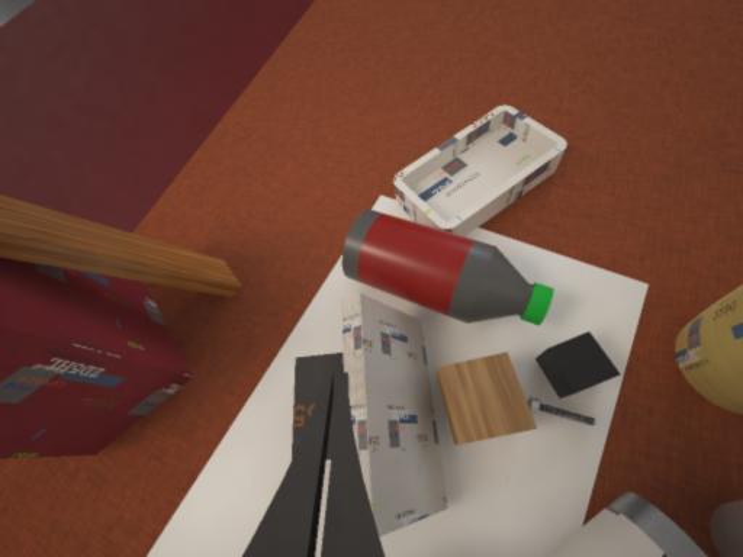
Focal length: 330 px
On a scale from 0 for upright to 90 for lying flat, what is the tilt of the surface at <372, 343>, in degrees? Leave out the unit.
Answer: 28
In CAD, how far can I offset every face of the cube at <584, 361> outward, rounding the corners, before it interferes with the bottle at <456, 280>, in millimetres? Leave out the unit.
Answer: 17
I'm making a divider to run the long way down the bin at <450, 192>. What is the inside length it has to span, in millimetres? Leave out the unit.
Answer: 137
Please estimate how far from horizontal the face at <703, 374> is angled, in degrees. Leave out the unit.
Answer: 82
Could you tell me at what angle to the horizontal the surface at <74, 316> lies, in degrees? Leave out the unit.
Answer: 90
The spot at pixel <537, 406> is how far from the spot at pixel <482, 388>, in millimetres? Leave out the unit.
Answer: 56
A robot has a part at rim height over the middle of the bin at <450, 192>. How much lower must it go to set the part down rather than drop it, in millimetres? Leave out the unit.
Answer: 23
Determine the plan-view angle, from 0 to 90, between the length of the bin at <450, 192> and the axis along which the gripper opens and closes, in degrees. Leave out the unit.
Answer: 35
